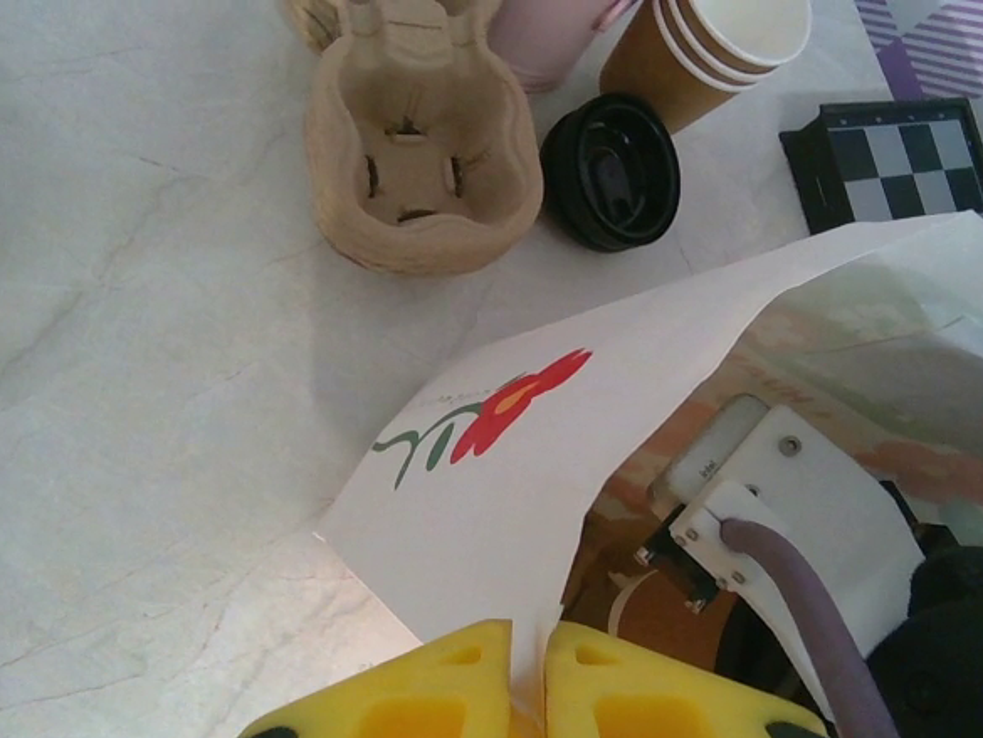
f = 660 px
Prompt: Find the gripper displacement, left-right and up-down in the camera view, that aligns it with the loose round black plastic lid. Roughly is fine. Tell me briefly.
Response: That's 6 cm right and 4 cm up.

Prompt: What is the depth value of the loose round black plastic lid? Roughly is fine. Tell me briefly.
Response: About 41 cm.

